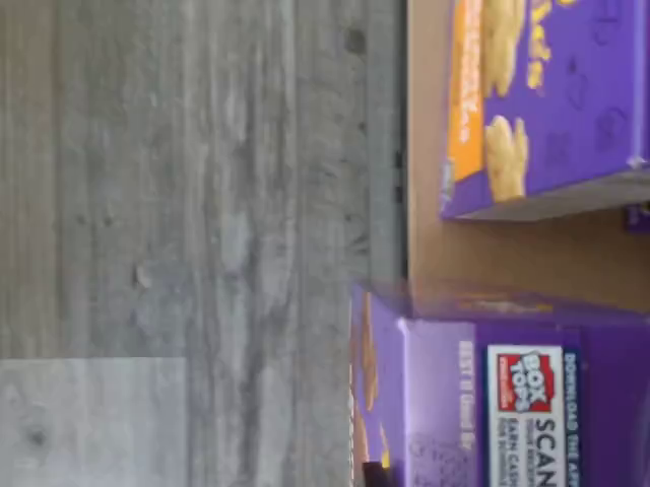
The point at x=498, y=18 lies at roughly 0.243 m from the camera.
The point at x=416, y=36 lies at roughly 0.346 m from the camera.
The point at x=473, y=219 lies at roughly 0.341 m from the camera.
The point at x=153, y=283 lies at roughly 0.402 m from the camera.
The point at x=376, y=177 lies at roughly 0.412 m from the camera.
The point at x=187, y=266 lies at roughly 0.404 m from the camera.
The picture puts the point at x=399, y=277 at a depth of 0.408 m.
